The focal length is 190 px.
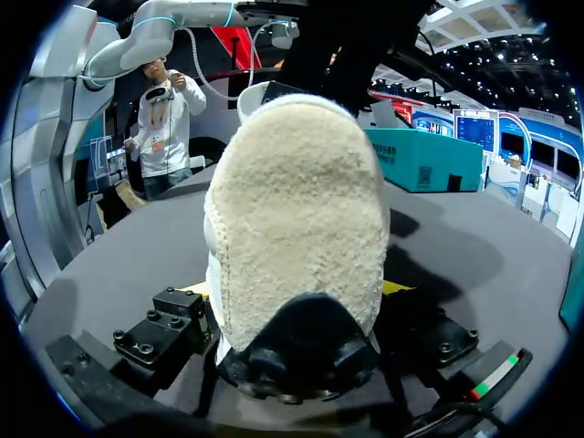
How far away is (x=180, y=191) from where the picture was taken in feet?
1.46

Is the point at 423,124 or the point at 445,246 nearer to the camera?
the point at 445,246

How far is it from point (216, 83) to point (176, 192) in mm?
2556

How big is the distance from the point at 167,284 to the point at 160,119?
1319 millimetres

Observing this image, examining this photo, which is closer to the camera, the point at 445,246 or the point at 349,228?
the point at 349,228

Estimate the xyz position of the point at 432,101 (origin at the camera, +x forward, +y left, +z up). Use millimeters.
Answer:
(4293, -4361, 3448)

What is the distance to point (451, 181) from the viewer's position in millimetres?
366

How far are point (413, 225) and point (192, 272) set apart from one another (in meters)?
0.28

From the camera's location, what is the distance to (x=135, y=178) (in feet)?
5.29

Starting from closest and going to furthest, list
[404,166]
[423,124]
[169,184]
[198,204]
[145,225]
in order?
[145,225] → [198,204] → [404,166] → [169,184] → [423,124]

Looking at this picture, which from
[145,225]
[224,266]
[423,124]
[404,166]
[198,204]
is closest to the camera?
[224,266]

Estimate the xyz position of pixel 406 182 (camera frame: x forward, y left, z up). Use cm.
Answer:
(38.9, -25.3, 6.2)

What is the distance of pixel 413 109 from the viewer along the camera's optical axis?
16.262 feet

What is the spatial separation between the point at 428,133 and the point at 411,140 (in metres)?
0.04

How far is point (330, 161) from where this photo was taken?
0.05 m

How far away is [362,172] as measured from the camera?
0.05 metres

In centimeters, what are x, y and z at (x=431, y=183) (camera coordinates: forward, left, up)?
(36.6, -31.2, 6.0)

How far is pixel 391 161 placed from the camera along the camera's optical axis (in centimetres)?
45.0

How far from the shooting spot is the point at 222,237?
5.3 centimetres

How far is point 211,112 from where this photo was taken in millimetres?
2197

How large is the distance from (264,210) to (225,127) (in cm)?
265.5

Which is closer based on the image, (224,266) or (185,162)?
(224,266)

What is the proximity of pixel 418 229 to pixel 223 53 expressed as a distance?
12.979ft
